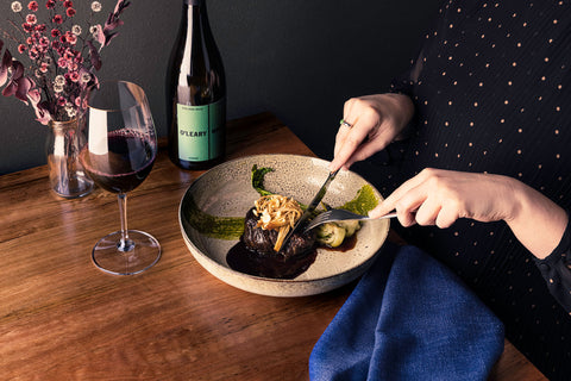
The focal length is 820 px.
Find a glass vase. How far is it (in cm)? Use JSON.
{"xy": [67, 160], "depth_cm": 102.5}
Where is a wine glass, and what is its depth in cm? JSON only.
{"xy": [120, 169], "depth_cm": 87.4}
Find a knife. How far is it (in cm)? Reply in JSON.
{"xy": [311, 207], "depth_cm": 99.7}
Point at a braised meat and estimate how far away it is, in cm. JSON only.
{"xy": [270, 237], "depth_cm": 94.7}
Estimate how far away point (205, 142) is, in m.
1.078
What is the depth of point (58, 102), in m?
0.963
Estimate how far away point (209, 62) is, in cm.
107.1
